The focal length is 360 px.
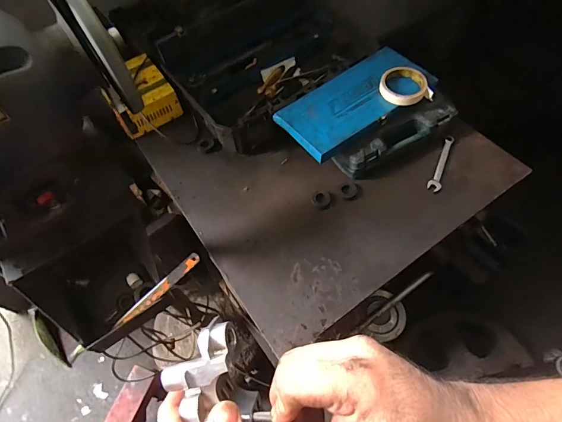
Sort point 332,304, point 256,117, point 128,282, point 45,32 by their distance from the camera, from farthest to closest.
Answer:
point 256,117, point 332,304, point 128,282, point 45,32

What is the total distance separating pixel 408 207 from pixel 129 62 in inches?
28.91

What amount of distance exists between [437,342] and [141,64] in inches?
49.09

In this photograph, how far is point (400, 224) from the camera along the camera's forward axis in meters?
0.68

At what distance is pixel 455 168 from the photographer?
0.73 meters

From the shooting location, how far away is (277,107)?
752mm

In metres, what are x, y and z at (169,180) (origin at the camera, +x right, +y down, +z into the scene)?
(-0.241, -0.065, 0.774)

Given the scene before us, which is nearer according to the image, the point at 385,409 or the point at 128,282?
the point at 385,409

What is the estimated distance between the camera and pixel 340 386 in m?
0.20

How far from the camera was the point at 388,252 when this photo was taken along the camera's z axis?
654 mm

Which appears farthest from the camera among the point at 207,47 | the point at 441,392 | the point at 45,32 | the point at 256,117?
the point at 207,47

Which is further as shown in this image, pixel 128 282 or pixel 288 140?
pixel 288 140

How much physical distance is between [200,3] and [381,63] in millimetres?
498

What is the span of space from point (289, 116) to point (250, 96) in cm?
21.4

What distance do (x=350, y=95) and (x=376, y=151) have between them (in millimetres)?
129

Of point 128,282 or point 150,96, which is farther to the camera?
point 150,96

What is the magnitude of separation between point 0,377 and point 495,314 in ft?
6.52

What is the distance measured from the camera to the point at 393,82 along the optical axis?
2.458 ft

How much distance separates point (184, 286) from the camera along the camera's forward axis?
47.44 inches

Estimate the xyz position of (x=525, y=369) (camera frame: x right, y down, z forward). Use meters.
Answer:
(0.843, 0.546, 1.235)

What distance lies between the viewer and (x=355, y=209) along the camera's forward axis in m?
0.71

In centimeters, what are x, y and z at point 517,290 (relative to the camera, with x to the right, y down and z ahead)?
(88.1, 29.6, 133.6)

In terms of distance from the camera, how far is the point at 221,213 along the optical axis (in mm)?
718
